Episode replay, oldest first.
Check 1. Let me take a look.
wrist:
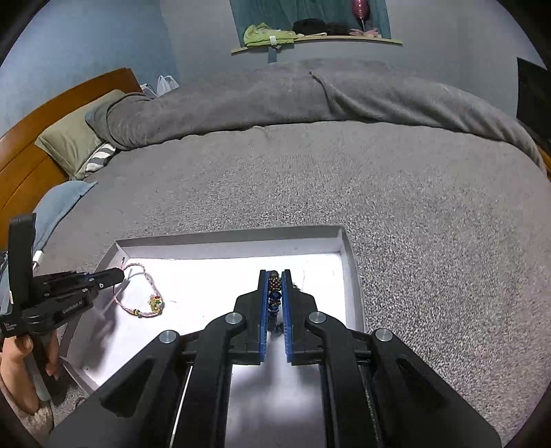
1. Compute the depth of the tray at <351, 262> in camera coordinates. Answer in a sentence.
The tray at <351, 262> appears at a camera distance of 14.7 cm.
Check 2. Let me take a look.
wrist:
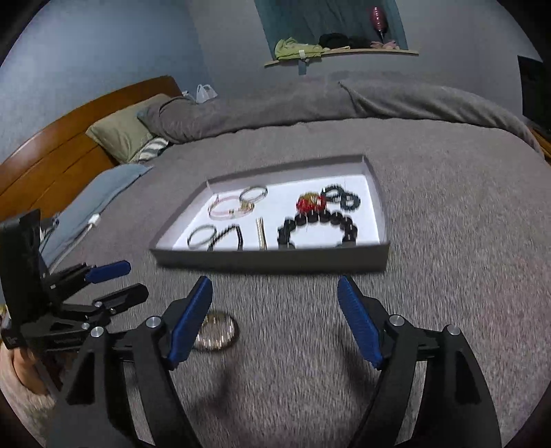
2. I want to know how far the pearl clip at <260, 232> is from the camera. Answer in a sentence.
The estimated depth of the pearl clip at <260, 232> from the camera is 26.8 cm.
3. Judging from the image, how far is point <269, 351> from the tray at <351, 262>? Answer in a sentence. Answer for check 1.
A straight line from point <269, 351> to the tray at <351, 262> would be 9.0 cm long.
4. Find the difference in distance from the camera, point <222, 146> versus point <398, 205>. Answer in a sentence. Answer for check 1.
From the camera, point <222, 146> is more distant than point <398, 205> by 24.2 cm.
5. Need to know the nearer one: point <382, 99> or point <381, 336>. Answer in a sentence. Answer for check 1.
In the comparison between point <382, 99> and point <381, 336>, the closer to the camera is point <381, 336>.
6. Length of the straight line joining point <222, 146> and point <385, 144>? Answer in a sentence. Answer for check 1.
Point <222, 146> and point <385, 144> sit about 35.1 cm from each other.
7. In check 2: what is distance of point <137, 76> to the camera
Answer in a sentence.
The distance from the camera to point <137, 76> is 112.1 cm.
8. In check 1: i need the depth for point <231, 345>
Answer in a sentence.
The depth of point <231, 345> is 6.3 cm.
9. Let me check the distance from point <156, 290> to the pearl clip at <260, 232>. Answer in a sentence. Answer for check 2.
Measured point to point, point <156, 290> and the pearl clip at <260, 232> are 15.6 cm apart.
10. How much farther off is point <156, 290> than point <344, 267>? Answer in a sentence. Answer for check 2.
Depth-wise, point <156, 290> exceeds point <344, 267> by 5.3 cm.
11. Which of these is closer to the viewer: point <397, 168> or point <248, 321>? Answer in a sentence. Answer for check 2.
Of point <397, 168> and point <248, 321>, the shallower in depth is point <248, 321>.
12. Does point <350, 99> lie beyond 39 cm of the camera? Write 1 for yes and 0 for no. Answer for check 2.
1
